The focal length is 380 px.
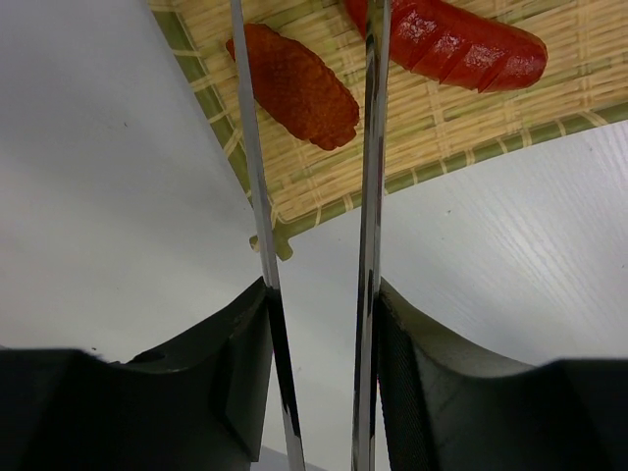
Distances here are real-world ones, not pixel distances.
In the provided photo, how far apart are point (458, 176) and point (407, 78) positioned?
0.222 ft

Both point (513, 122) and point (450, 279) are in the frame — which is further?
point (450, 279)

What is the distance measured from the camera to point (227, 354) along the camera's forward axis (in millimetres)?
76

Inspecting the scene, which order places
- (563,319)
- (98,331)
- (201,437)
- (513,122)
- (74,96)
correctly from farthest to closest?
(563,319) > (98,331) > (513,122) > (74,96) > (201,437)

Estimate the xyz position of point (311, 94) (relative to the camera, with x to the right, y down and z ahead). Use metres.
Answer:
(-0.003, -0.062, 0.168)

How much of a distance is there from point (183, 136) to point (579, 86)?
19.6 cm

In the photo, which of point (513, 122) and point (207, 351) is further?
point (513, 122)

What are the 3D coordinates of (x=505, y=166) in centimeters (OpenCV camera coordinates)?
(10.8, -4.0, 22.1)

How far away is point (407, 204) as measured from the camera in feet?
0.748

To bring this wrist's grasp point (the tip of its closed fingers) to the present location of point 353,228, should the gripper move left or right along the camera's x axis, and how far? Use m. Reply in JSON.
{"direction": "right", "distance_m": 0.020}

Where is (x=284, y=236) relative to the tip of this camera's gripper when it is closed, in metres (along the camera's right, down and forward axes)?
(-0.019, -0.019, 0.052)

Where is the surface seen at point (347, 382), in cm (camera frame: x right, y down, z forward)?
(2.4, 12.1, 31.8)

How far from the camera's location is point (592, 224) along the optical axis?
252 millimetres

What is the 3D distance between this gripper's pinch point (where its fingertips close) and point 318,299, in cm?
11.6

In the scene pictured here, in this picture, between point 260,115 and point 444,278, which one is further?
point 444,278

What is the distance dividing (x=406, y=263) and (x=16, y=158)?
0.738 ft

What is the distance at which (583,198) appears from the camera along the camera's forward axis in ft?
0.787

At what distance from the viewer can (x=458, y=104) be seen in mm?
191

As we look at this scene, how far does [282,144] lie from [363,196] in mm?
55

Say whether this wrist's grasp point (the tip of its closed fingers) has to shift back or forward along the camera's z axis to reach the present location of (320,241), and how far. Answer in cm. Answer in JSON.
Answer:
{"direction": "forward", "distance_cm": 8.7}

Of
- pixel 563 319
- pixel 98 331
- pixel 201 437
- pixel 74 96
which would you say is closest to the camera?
pixel 201 437

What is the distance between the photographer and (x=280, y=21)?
0.163 metres

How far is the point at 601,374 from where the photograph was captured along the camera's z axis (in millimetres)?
32

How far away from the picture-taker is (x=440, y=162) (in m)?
0.205

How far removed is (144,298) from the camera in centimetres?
24.5

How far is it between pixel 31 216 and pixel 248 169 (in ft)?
0.403

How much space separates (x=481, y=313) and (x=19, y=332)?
1.060 feet
